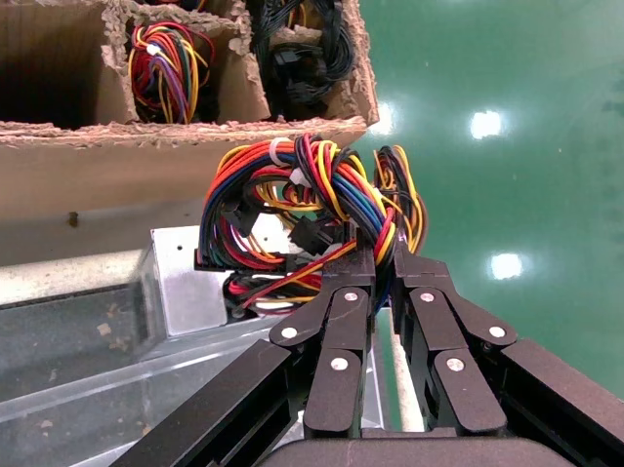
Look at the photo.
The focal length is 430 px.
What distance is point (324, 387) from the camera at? 83 mm
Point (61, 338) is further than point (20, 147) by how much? 161 mm
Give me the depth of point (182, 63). 306 mm
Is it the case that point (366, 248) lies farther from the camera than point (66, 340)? no
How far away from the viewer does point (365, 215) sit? 144 mm
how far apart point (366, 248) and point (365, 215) 11 mm
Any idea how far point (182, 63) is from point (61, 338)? 280 mm
